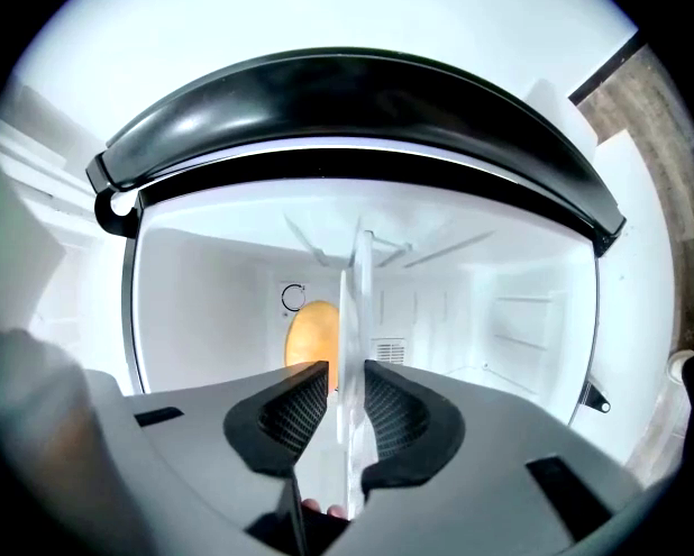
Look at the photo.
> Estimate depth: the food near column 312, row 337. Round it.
Around 0.13 m
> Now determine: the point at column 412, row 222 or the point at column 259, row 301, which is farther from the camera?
The point at column 259, row 301
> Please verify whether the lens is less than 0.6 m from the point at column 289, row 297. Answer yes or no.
Yes
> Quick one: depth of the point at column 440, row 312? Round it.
Around 0.27 m
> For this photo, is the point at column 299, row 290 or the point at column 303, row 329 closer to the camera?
The point at column 303, row 329
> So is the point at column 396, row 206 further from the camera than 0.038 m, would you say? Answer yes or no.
Yes
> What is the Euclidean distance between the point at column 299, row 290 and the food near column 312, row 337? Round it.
Around 0.15 m
